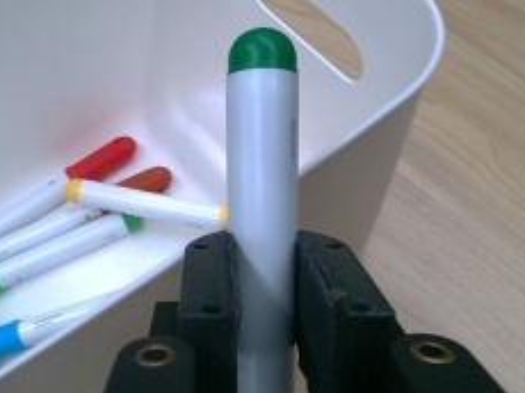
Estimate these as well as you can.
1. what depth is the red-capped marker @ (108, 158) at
31 centimeters.
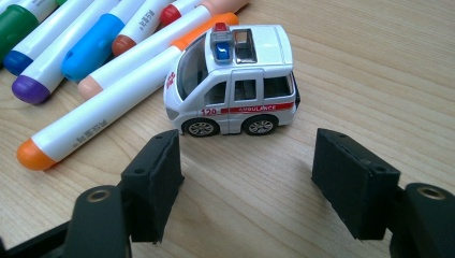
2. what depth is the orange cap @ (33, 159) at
10 centimeters.
